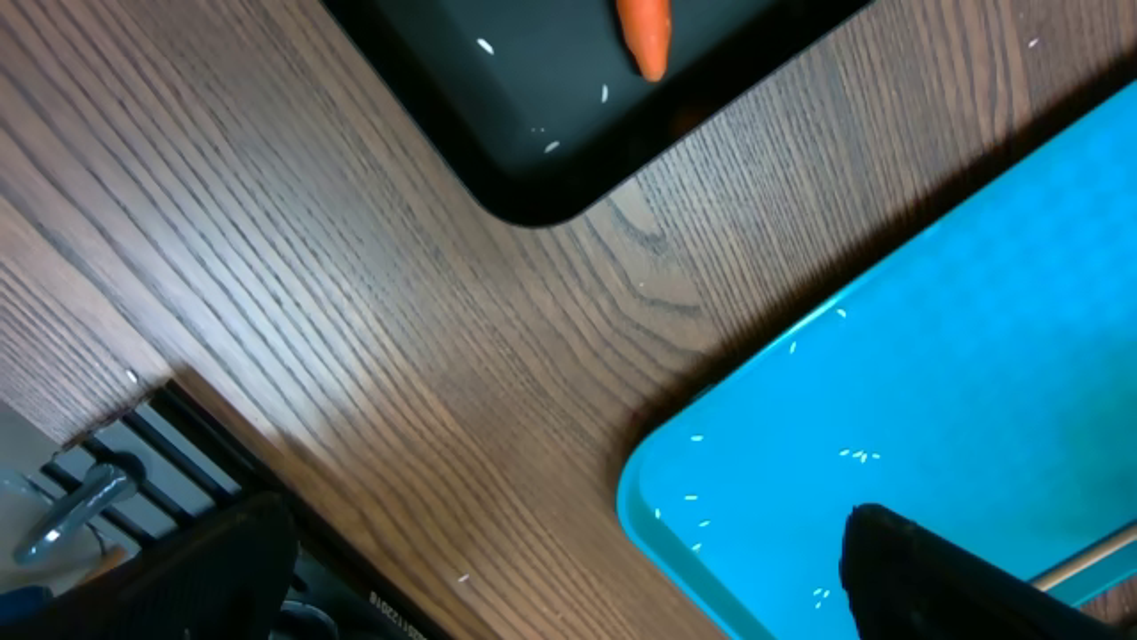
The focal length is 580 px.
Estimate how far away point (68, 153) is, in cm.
19.9
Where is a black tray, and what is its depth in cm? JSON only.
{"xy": [532, 107], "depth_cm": 21.0}
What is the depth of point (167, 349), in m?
0.231
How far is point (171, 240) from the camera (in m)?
0.215
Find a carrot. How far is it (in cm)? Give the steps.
Location: (647, 32)
Edge pixels: (624, 40), (670, 40)
Size in pixels = 670 - 624 = 46 px
Actual size ≈ 1.6 cm
Depth = focal length * actual size / size in pixels = 580 * 1.6 / 46 = 20.2 cm
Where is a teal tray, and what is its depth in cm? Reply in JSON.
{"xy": [924, 409], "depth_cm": 29.5}
